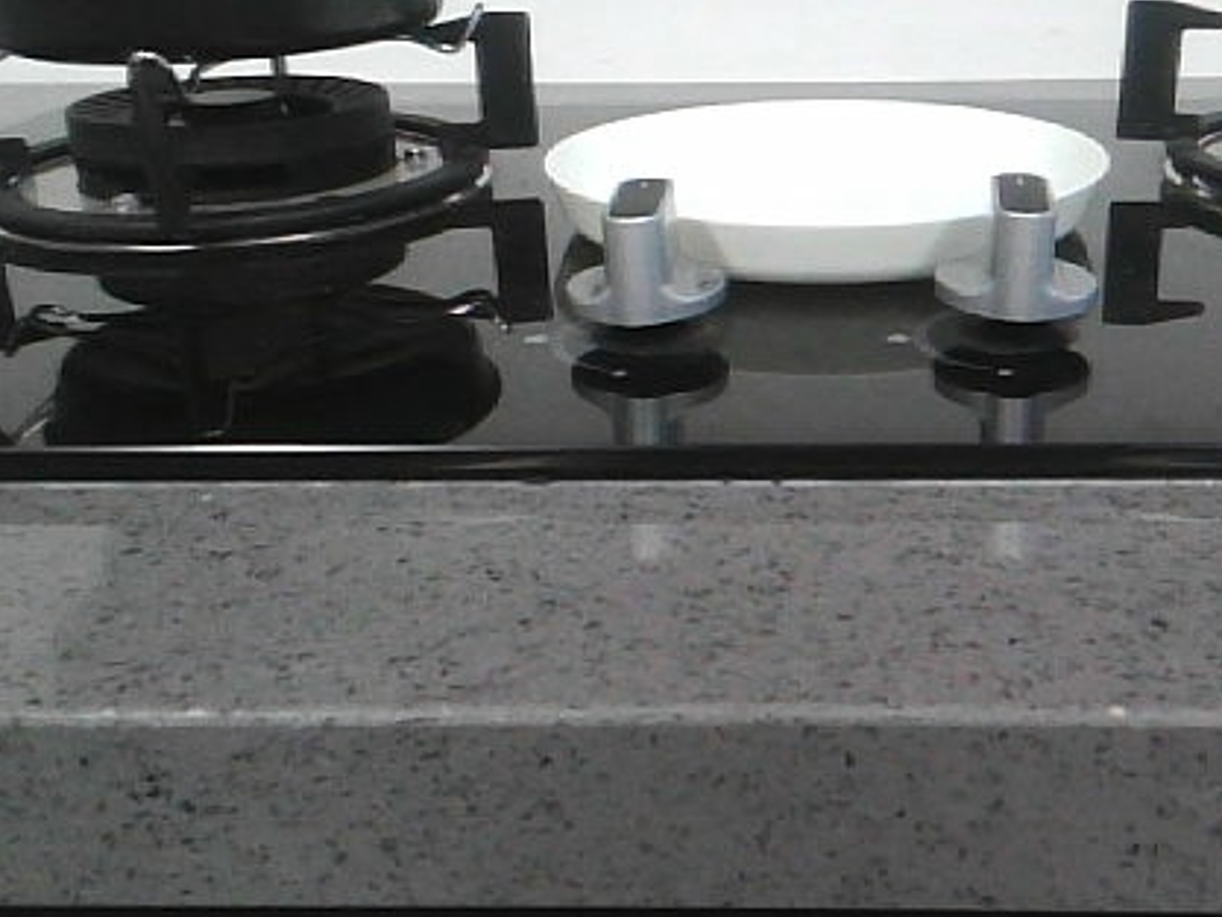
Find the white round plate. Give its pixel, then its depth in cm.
(748, 168), 55.4 cm
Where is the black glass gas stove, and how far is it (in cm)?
(429, 276), 83.6 cm
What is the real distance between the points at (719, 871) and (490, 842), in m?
0.039
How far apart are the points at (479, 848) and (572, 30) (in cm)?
62.0
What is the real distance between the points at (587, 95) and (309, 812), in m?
0.614
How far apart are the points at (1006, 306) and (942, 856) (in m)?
0.152
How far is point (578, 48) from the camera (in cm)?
78.3
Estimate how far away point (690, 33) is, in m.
0.779
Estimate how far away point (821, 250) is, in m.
0.396
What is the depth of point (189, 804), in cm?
24.1
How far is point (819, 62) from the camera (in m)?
0.783
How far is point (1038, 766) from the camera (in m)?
0.234
